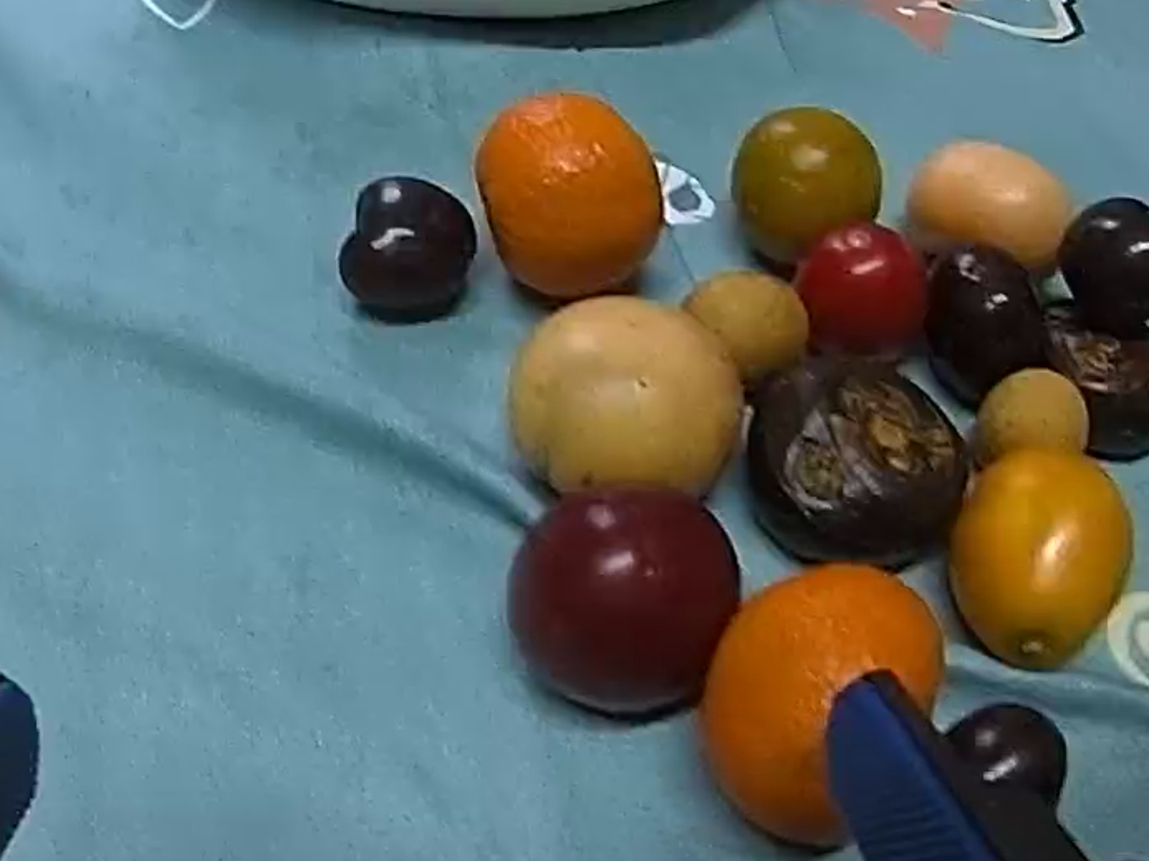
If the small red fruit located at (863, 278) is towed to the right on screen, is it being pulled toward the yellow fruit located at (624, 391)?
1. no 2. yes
1
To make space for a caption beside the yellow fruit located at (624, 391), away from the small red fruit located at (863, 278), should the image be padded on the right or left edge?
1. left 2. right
1
